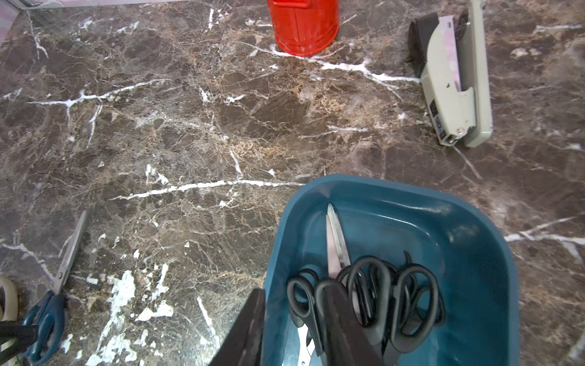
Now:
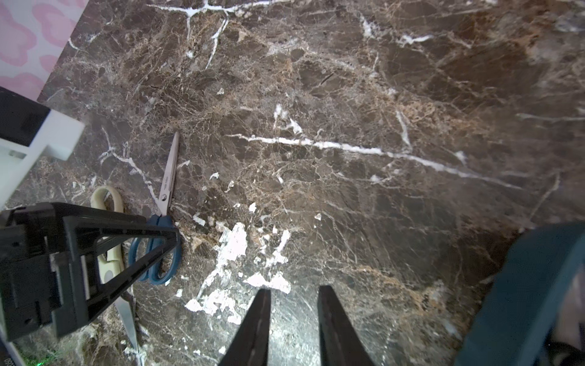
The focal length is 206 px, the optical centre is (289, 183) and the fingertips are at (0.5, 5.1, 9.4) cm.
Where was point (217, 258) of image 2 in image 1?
[111, 308]
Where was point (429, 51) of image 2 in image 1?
[244, 105]
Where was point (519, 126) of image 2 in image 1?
[300, 144]
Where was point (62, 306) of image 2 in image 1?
out of view
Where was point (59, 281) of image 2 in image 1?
out of view
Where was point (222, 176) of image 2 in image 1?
[108, 235]
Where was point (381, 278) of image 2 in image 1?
[235, 276]
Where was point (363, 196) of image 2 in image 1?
[216, 219]
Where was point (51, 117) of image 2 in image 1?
out of view
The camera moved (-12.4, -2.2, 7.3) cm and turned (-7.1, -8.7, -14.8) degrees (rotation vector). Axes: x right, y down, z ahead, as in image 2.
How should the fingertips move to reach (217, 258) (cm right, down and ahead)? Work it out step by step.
Match in image 1: (111, 308)
Lens distortion: small
Corrected for the turn = (111, 308) rotated by (7.1, 8.7, 14.8) degrees = (148, 227)
Disparity in x = 148 − 217 = -69 px
Pixels from centre = 148 − 289 = -141 px
Depth = (focal length × move right − pixels from centre × move ahead) / disparity = (206 × (-12.4) − (-141) × 7.3) / (-69) = (-2554.4 − (-1029.3)) / (-69) = -1525.1 / (-69) = 22.1 cm
Right of the camera ≈ -7.7 cm
Down from the camera ≈ 7.5 cm
From the fingertips = (right, down, depth) − fingertips = (-7.7, 7.5, 22.1) − (0.5, 5.1, 9.4) = (-8.2, 2.4, 12.7) cm
Would closing now pinch that exact spot? no
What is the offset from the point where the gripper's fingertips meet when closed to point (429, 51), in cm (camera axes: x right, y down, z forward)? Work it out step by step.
Match in image 1: (244, 105)
Lens distortion: small
Corrected for the turn = (244, 105) rotated by (7.1, 8.7, 14.8) degrees = (300, 70)
Disparity in x = 300 − 429 = -129 px
Pixels from centre = 300 − 289 = 11 px
Depth = (focal length × move right − pixels from centre × move ahead) / disparity = (206 × (-12.4) − 11 × 7.3) / (-129) = (-2554.4 − 80.3) / (-129) = -2634.7 / (-129) = 20.4 cm
Right of the camera ≈ 13.9 cm
Down from the camera ≈ -12.2 cm
From the fingertips = (right, down, depth) − fingertips = (13.9, -12.2, 20.4) − (0.5, 5.1, 9.4) = (13.4, -17.3, 11.0) cm
Would closing now pinch that exact spot? no
